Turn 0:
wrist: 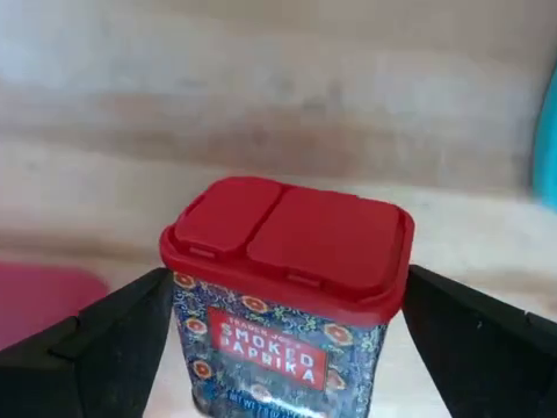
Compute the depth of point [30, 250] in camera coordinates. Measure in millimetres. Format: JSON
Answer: {"estimate_mm": 138}
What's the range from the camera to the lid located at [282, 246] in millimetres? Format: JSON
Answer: {"estimate_mm": 98}
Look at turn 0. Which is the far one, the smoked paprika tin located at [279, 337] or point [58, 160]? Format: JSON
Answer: {"estimate": "point [58, 160]"}
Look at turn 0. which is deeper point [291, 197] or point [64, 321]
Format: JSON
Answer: {"estimate": "point [291, 197]"}
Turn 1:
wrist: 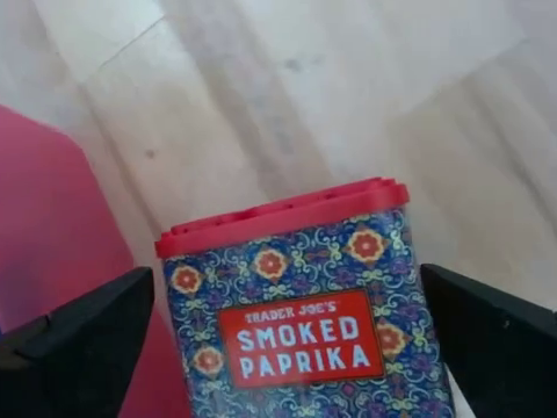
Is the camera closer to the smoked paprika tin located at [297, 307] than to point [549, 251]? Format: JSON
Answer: {"estimate": true}
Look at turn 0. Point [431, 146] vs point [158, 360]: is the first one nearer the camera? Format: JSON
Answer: {"estimate": false}
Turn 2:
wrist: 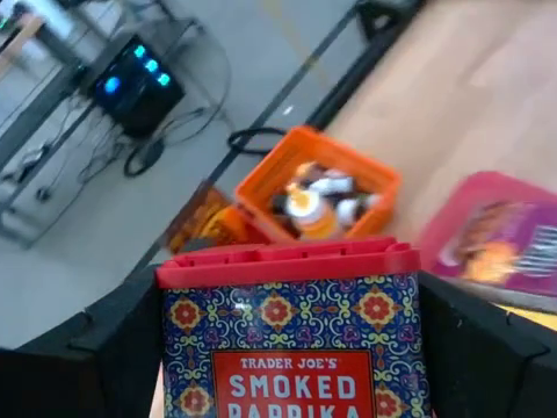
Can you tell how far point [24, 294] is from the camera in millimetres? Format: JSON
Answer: {"estimate_mm": 2053}
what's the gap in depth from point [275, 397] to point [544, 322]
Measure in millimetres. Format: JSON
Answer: {"estimate_mm": 143}
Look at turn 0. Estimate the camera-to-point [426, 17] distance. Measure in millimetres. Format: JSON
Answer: {"estimate_mm": 110}
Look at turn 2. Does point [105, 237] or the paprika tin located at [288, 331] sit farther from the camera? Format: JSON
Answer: {"estimate": "point [105, 237]"}
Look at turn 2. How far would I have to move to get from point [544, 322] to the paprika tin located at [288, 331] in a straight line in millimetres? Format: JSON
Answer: {"estimate_mm": 211}
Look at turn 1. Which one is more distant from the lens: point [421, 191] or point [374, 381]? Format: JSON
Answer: {"estimate": "point [421, 191]"}
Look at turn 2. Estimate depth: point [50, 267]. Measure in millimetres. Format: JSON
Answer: {"estimate_mm": 2081}
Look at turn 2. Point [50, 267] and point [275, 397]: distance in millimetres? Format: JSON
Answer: {"estimate_mm": 2419}
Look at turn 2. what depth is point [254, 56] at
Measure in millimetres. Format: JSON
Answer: {"estimate_mm": 2258}
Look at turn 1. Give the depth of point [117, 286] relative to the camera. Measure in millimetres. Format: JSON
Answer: {"estimate_mm": 87}
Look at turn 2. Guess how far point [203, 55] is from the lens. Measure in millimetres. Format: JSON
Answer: {"estimate_mm": 2559}
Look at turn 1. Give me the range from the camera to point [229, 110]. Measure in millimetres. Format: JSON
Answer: {"estimate_mm": 139}
